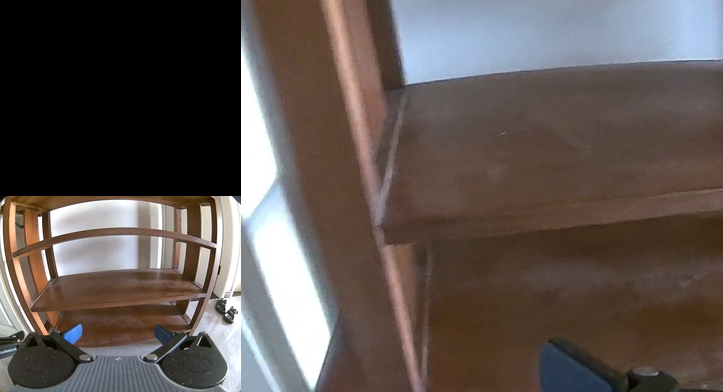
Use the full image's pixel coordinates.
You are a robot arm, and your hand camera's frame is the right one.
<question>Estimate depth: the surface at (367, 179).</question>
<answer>0.290 metres or so.</answer>
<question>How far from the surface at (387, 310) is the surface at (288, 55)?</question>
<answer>0.183 metres</answer>
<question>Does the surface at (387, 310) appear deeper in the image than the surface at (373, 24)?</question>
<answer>no</answer>
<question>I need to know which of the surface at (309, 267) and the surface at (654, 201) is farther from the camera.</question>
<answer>That's the surface at (309, 267).</answer>
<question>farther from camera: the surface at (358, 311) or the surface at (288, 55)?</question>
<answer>The surface at (358, 311) lies farther out.</answer>
